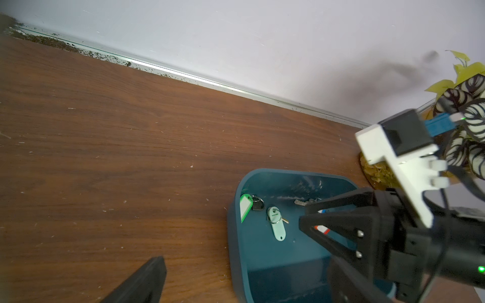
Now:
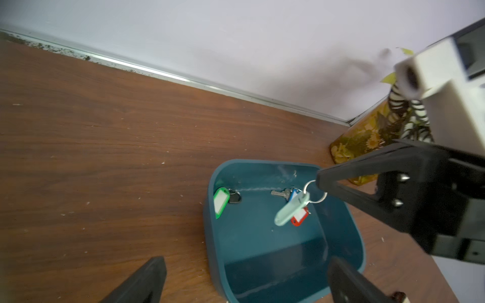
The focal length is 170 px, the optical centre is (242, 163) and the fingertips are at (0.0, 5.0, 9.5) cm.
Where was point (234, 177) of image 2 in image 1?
[259, 185]
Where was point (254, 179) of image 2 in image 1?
[279, 188]
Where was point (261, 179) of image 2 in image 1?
[286, 188]
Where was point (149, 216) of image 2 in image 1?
[177, 217]
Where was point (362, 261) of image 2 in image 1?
[391, 288]
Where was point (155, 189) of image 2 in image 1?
[184, 192]
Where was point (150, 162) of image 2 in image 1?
[180, 165]
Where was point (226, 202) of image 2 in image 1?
[249, 209]
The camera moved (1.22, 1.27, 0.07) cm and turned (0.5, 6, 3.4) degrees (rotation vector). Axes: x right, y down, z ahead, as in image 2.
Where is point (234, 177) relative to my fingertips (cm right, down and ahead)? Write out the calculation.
Match in image 1: (259, 185)
Lens distortion: small
Without the rotation = (259, 185) rotated by (-0.5, -6, -3.4) degrees = (242, 186)
Shift in y = 186 - 177 = 9 px, too small to triangulate
Depth by eye ≈ 25.5 cm
Right of the camera = (x - centre x) * depth / focal length = (234 - 242) * 25.5 / 170 = -1.2 cm
Down from the camera = (y - centre y) * depth / focal length = (177 - 163) * 25.5 / 170 = 2.1 cm
From the fingertips = (right, down, depth) - fingertips = (-1.2, 2.1, 25.5) - (0.0, 5.0, 9.5) = (-1.2, -2.9, 16.0) cm
If I closed now, would that point be between the fingertips? no
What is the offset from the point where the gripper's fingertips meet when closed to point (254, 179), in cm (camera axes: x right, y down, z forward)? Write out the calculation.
Match in image 1: (279, 188)
Lens distortion: small
Without the rotation = (279, 188) rotated by (-0.5, -6, -3.4) degrees = (262, 187)
Shift in x = 262 - 254 = 8 px, too small to triangulate
Depth by eye ≈ 28.0 cm
Right of the camera = (x - centre x) * depth / focal length = (254 - 242) * 28.0 / 170 = 2.0 cm
Down from the camera = (y - centre y) * depth / focal length = (179 - 163) * 28.0 / 170 = 2.6 cm
From the fingertips = (right, down, depth) - fingertips = (2.0, 2.6, 28.0) - (0.0, 5.0, 9.5) = (2.0, -2.4, 18.5) cm
If I closed now, would that point be between the fingertips? no
